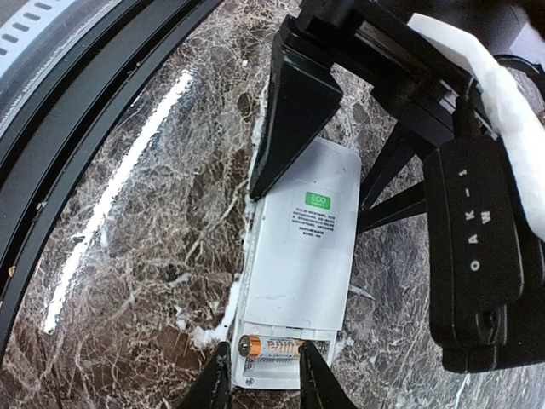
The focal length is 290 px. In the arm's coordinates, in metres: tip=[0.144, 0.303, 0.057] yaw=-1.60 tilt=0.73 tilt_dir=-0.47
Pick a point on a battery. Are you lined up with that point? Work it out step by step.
Battery: at (252, 347)
Where the gripper would land if it went straight down: (239, 333)
Error right in the image ≈ 0.004 m
Error up in the image ≈ -0.006 m
Image right, in the arm's axes = (cos(yaw), sin(yaw)) = (cos(-1.60), sin(-1.60)) = (-0.029, -1.000)
Image up, in the arm's axes = (-sin(yaw), cos(yaw)) = (1.000, -0.029)
Move = error right * image right + error up * image up = 0.004 * (-0.029, -1.000) + (-0.006) * (1.000, -0.029) = (-0.006, -0.004) m
Target = tip + move = (0.144, 0.303) + (-0.006, -0.004) = (0.138, 0.299) m
Length of the move = sqrt((-0.006)^2 + (-0.004)^2) = 0.007 m
Lined up (within 0.02 m)? 0.007 < 0.02, so yes
